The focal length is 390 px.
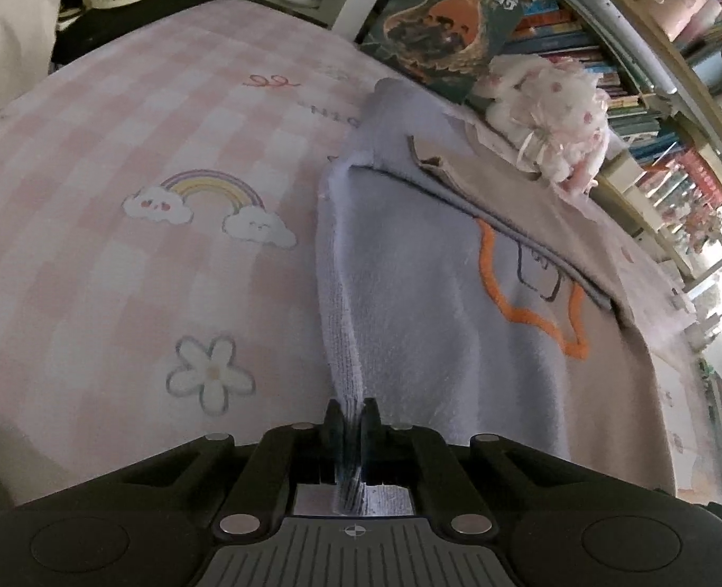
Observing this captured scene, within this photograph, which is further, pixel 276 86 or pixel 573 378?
pixel 276 86

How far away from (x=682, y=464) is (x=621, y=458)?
21.1 cm

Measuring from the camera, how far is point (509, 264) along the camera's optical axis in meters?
0.30

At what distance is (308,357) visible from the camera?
0.19 m

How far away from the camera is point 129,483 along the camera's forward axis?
2.62 inches

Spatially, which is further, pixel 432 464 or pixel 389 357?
pixel 389 357

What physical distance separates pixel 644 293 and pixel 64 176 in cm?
70.7

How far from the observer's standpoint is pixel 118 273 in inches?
6.50

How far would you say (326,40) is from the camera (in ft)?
1.49

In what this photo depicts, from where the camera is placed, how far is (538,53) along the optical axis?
1.691ft

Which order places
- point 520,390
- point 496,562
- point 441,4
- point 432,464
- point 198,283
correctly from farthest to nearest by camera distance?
1. point 441,4
2. point 520,390
3. point 198,283
4. point 432,464
5. point 496,562

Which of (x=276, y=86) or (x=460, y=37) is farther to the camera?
(x=460, y=37)

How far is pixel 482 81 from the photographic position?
0.49 meters

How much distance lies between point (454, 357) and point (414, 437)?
0.391ft

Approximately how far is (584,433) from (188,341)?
10.13 inches

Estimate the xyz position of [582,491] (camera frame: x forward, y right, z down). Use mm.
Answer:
(62, 44, 38)

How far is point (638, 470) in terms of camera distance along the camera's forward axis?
23.2 centimetres

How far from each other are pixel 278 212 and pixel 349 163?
0.235 feet

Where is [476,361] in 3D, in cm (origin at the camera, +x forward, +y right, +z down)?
(21.8, 6.6, 3.9)

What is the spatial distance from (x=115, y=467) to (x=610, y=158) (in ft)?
2.69

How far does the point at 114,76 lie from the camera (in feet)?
0.79

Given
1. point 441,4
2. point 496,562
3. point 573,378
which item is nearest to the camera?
point 496,562

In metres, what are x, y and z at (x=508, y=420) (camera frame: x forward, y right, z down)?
(0.204, 0.084, 0.071)
